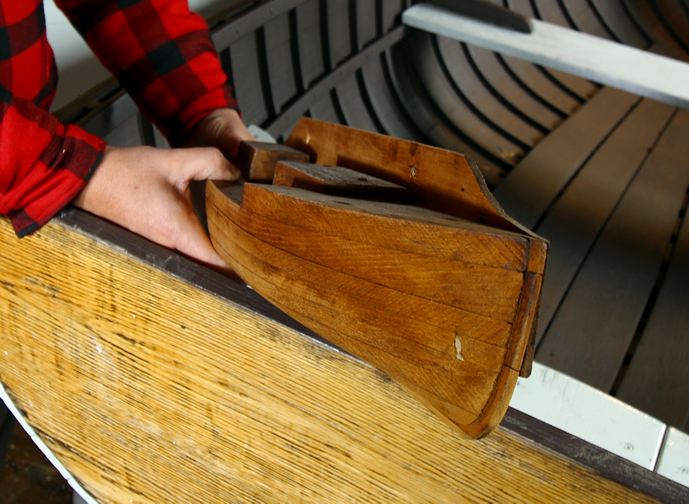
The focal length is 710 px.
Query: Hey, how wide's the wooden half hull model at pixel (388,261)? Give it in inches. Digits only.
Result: 7.3
